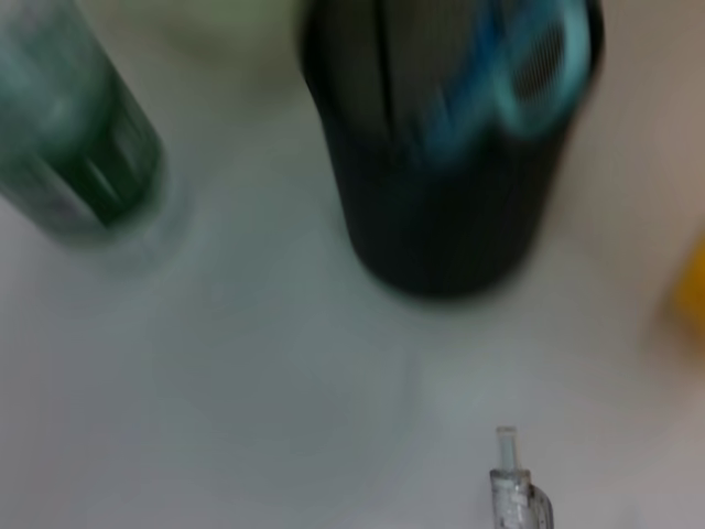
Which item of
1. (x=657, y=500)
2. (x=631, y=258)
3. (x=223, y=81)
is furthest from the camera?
(x=223, y=81)

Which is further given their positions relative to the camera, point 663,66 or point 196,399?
point 663,66

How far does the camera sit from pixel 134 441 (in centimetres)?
25.0

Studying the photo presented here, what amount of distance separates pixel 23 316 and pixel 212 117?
0.371 feet

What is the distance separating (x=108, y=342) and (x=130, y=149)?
0.252 feet

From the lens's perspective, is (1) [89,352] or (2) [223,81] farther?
(2) [223,81]

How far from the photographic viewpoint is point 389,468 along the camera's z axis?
0.787ft

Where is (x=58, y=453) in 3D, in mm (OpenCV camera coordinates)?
(-112, 70, 251)

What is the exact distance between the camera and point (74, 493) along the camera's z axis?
0.246 meters

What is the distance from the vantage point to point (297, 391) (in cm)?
25.2

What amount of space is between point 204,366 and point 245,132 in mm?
102

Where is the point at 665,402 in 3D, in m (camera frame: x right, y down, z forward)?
(0.109, 0.049, 0.240)

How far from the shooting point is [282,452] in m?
0.245

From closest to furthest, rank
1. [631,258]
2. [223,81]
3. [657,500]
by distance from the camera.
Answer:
[657,500] < [631,258] < [223,81]

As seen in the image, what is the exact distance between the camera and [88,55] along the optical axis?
0.215 meters

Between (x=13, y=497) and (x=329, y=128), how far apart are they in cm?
17.9

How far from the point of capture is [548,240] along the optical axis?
0.864 ft

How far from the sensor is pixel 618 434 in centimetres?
23.8

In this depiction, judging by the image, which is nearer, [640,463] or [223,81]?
[640,463]

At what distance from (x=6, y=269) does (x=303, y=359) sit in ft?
0.429

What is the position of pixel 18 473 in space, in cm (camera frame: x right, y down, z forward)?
(-12.7, 7.7, 25.0)

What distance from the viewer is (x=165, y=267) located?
0.893 feet

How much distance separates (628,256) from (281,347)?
13.8 centimetres
